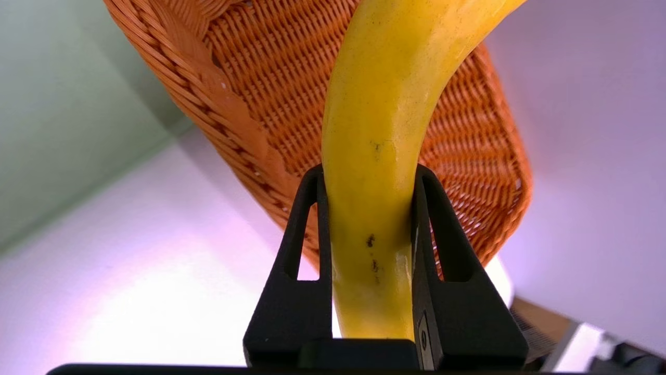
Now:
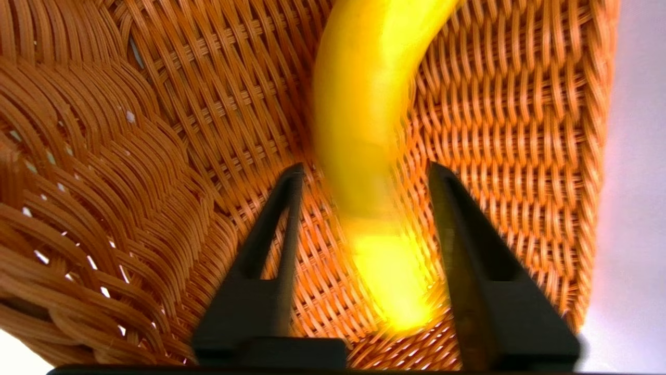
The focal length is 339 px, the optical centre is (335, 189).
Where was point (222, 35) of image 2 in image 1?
[255, 44]
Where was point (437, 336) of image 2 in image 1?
hidden
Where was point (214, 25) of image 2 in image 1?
[251, 40]
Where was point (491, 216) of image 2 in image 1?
[446, 127]
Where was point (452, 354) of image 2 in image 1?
hidden
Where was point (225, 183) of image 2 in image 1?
[271, 128]
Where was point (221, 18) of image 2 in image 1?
[253, 36]
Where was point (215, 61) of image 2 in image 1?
[254, 58]
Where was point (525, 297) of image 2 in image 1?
on the gripper
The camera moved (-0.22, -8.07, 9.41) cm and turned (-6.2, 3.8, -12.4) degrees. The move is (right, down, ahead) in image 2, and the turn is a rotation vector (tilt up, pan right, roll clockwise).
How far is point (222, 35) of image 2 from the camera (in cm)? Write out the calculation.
Same point in image 1: (255, 44)
Lens distortion: small
With the camera's turn undone = (255, 44) rotated by (6.2, -3.8, 12.4) degrees = (266, -22)
Shift in y = -22 - 35 = -57 px
Pixels from centre = -22 - 189 = -211 px
Depth = (focal length × move down - pixels from centre × move ahead) / shift = (339 × (-8.07) - (-211) × 9.41) / (-57) = (-2735.73 - (-1985.51)) / (-57) = -750.22 / (-57) = 13.2 cm
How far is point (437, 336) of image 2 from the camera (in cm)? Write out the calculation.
Same point in image 1: hidden, so can't triangulate
Depth ≈ 22.2 cm
